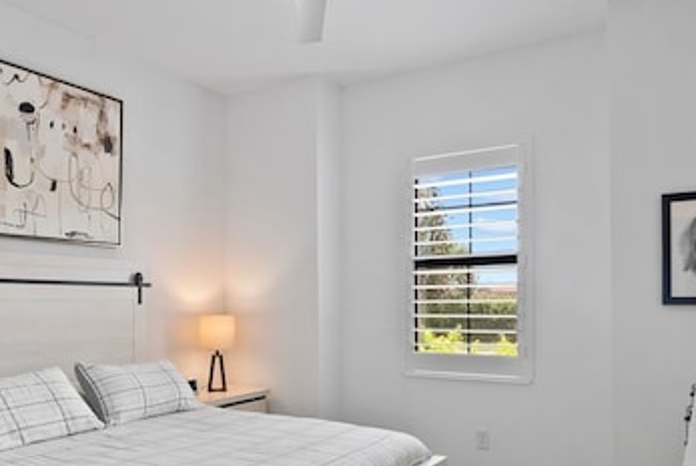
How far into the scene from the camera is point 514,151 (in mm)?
3759

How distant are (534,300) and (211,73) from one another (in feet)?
8.00

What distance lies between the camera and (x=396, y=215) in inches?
164

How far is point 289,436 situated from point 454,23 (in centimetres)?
226

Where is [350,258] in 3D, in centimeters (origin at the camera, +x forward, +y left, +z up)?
(431, -2, -18)

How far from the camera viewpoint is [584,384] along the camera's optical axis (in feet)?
11.1

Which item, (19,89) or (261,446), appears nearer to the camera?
(261,446)

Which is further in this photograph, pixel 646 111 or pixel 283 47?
pixel 283 47

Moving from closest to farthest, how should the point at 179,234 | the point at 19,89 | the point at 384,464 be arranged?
the point at 384,464, the point at 19,89, the point at 179,234

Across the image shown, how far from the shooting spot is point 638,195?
2990mm

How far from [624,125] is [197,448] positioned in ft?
7.89

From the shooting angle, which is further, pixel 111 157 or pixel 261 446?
pixel 111 157

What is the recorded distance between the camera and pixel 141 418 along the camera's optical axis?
3062mm

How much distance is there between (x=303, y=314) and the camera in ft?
13.5

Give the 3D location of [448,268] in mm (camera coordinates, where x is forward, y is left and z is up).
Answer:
(3914, -619, -223)

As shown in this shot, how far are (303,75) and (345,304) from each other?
150 cm

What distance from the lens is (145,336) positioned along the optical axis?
381 centimetres

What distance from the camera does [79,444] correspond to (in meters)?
2.55

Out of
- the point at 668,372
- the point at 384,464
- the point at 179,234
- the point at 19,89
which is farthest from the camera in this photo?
the point at 179,234

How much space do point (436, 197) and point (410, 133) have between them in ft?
1.50

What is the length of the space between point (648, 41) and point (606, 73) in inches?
16.5

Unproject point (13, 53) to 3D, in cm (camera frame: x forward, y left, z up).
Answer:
(336, 163, 86)

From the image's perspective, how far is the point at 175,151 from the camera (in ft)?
13.9
